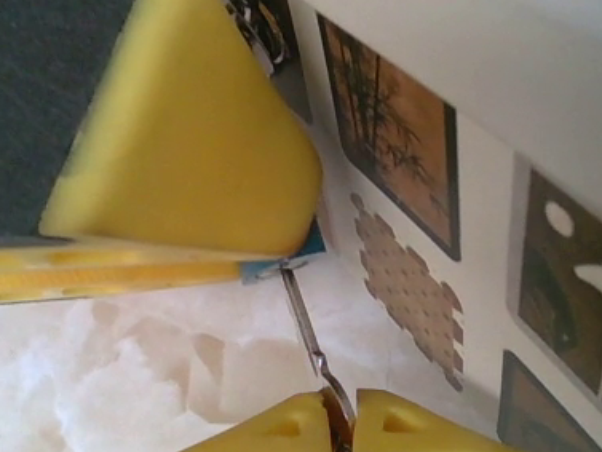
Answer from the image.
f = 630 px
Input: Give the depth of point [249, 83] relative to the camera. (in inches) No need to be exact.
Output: About 3 inches from the camera.
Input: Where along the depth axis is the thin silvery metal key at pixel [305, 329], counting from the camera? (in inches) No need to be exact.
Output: Depth: 7 inches.
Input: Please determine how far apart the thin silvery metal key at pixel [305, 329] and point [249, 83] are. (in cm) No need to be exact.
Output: ~10 centimetres
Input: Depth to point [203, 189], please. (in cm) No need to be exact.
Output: I'd say 7 centimetres.
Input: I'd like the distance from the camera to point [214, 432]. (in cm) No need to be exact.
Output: Estimated at 16 centimetres.
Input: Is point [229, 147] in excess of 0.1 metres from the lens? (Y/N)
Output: N.
